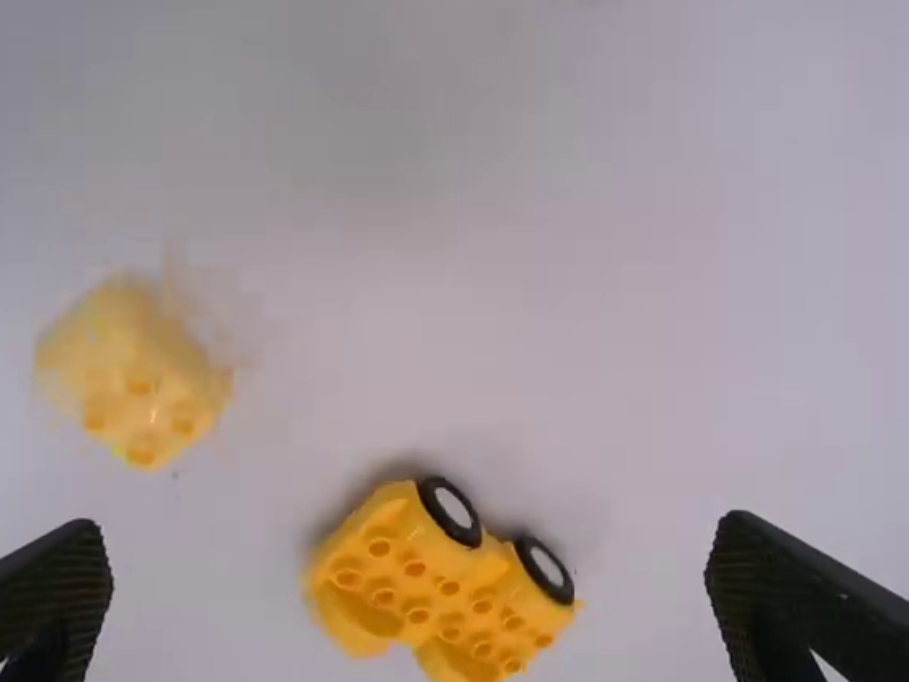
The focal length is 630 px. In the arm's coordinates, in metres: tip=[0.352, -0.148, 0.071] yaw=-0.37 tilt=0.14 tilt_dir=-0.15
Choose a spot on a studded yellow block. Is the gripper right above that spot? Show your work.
Studded yellow block: at (139, 383)
Where the gripper would land: (363, 299)
Offset right in the picture ≈ -0.062 m
Offset up in the picture ≈ -0.012 m
Picture right, in the arm's axes = (cos(yaw), sin(yaw)) = (cos(-0.37), sin(-0.37)) = (0.932, -0.362)
Picture up, in the arm's axes = (-sin(yaw), cos(yaw)) = (0.362, 0.932)
Move = offset right * picture right + offset up * picture up = -0.062 * (0.932, -0.362) + (-0.012) * (0.362, 0.932) = (-0.062, 0.011) m
New position = tip + move = (0.352, -0.148) + (-0.062, 0.011) = (0.290, -0.137) m
Length of the move = sqrt((-0.062)^2 + 0.011^2) = 0.063 m
Lined up (within 0.02 m)? 0.063 >= 0.02, so no
